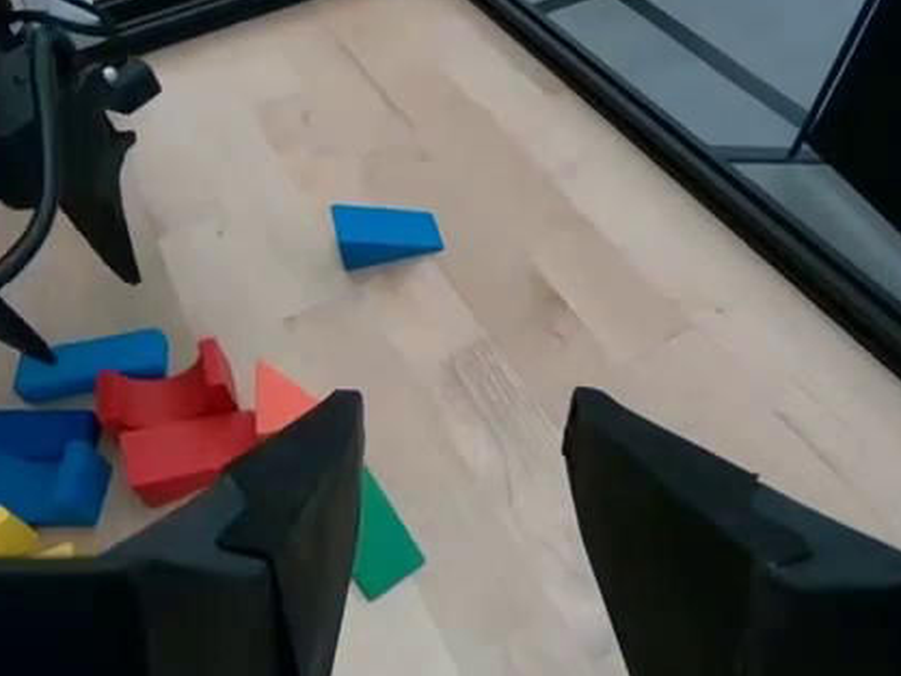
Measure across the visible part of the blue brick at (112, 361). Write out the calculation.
Physical span ≈ 7.9 cm
Endpoints: (14, 379), (167, 352)
Apparent span = √((167 - 14)² + (379 - 352)²) = 155 px
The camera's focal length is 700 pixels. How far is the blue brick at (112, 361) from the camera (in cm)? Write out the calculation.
Distance from the camera = focal length × physical span / apparent span = 700 × 7.9 / 155 = 35.7 cm
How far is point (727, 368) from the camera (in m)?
0.348
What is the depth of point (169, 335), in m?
0.387
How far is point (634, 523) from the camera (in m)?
0.082
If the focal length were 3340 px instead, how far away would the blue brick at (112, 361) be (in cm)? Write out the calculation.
Distance from the camera = focal length × physical span / apparent span = 3340 × 7.9 / 155 = 170.2 cm
